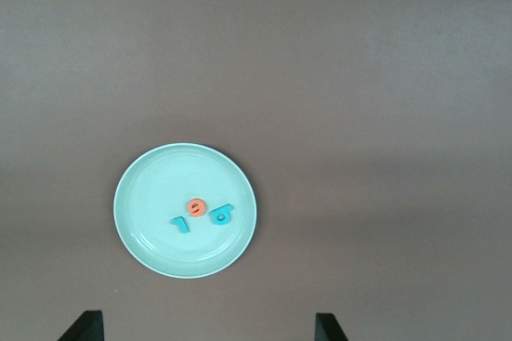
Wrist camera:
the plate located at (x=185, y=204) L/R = left
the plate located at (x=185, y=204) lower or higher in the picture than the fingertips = higher
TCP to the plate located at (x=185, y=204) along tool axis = 35.9 cm
